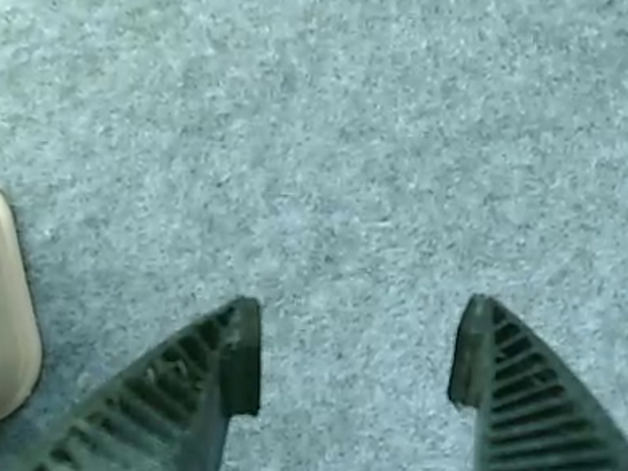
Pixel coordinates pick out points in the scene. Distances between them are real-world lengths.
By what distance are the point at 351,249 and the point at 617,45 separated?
0.102 metres

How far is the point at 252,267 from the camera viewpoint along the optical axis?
20.9 centimetres

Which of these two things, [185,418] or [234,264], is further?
[234,264]

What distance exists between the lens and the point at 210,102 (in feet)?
0.703

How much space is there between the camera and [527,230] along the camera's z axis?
0.212 metres

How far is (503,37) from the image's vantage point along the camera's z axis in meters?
0.218

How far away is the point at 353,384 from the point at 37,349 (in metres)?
0.088

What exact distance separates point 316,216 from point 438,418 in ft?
0.217

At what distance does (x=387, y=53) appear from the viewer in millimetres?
216

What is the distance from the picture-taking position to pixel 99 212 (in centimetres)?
21.0

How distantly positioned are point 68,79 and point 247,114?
0.179 ft

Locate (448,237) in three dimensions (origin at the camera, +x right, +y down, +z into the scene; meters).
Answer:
(0.039, 0.000, 0.211)

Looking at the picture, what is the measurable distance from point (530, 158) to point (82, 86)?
0.135 m

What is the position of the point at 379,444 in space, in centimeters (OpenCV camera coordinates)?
(1.8, 5.8, 20.5)

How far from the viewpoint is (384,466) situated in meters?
0.204

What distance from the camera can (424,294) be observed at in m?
0.209

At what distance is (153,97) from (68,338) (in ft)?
0.242

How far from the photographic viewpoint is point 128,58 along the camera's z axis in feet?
0.707

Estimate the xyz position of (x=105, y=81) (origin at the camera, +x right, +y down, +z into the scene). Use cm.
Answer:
(-6.2, -4.6, 21.5)
